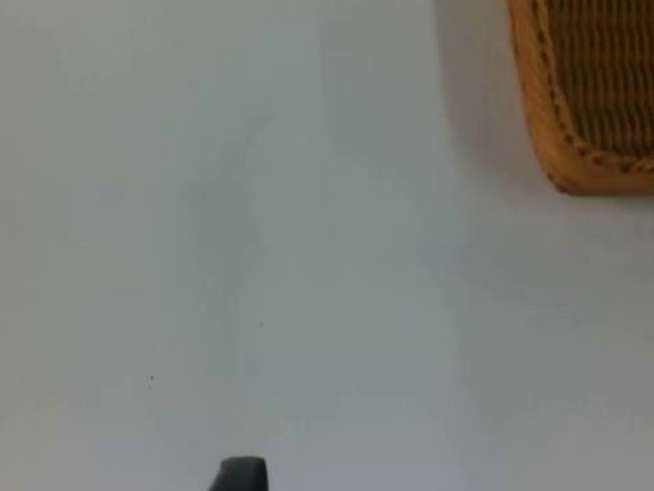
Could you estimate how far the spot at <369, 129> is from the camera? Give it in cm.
43.3 cm.
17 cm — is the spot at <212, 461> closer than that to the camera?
No.
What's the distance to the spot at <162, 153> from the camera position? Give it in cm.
41.3 cm.
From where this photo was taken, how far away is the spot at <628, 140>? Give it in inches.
17.2 in.
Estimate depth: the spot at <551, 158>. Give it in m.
0.391 m.
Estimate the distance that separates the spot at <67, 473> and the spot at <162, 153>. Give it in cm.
15.9 cm.
